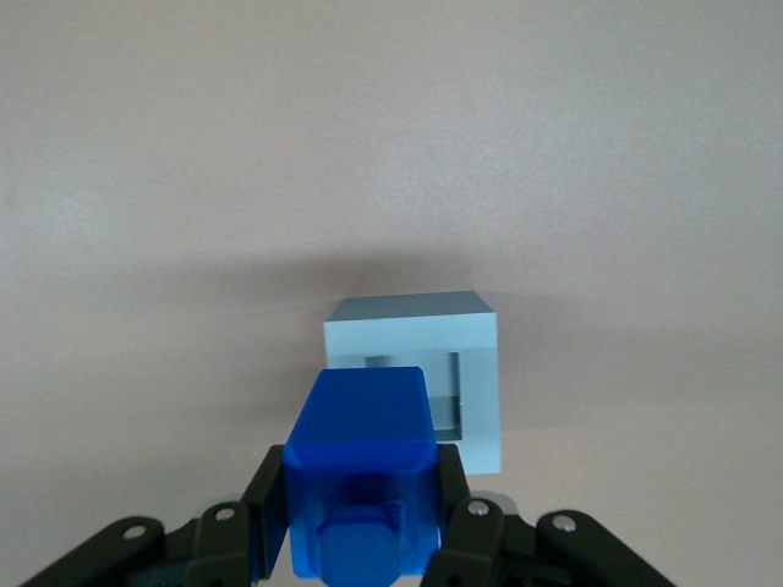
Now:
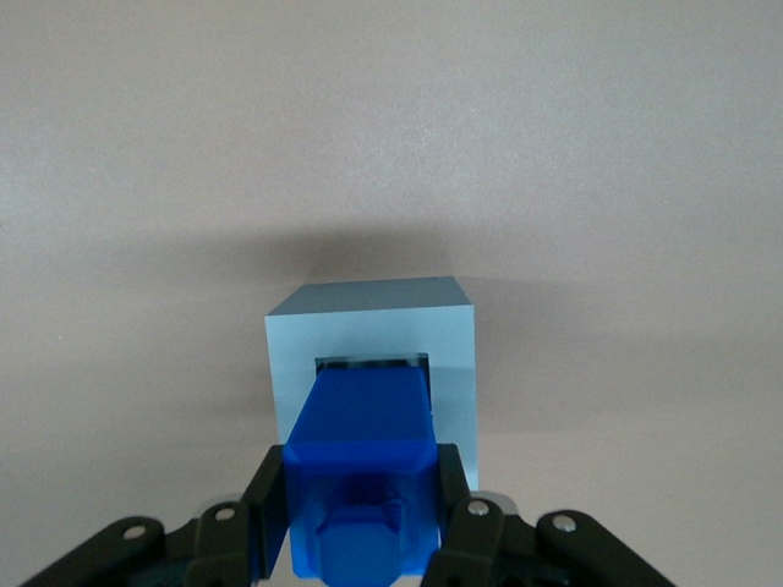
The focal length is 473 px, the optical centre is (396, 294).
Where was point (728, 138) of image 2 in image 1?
[707, 173]
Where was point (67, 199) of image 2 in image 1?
[145, 226]
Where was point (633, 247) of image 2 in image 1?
[629, 265]
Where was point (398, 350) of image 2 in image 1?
[431, 351]
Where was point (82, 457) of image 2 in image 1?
[146, 451]
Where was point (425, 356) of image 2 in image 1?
[455, 356]
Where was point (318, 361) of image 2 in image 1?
[367, 359]
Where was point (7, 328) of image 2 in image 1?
[88, 336]
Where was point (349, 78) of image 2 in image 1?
[386, 124]
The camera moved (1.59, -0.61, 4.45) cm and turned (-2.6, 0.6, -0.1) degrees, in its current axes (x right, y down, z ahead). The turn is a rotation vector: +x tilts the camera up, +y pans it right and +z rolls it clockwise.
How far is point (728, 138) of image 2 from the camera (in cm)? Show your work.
Same point in image 1: (707, 173)
Lens distortion: small
Corrected for the turn = (707, 173) rotated by (2.6, -0.6, 0.1) degrees = (704, 151)
Disparity in x = 704 - 728 = -24 px
Pixels from centre = 704 - 396 = 308 px
Depth = (focal length × move right - pixels from centre × move ahead) / disparity = (473 × 1.59 - 308 × 4.45) / (-24) = (752.07 - 1370.6) / (-24) = -618.53 / (-24) = 25.8 cm
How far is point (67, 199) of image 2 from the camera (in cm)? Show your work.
Same point in image 1: (145, 226)
Lens distortion: small
Corrected for the turn = (145, 226) rotated by (2.6, -0.6, 0.1) degrees = (137, 203)
Disparity in x = 137 - 67 = 70 px
Pixels from centre = 137 - 396 = -259 px
Depth = (focal length × move right - pixels from centre × move ahead) / disparity = (473 × 1.59 - (-259) × 4.45) / 70 = (752.07 - (-1152.55)) / 70 = 1904.62 / 70 = 27.2 cm
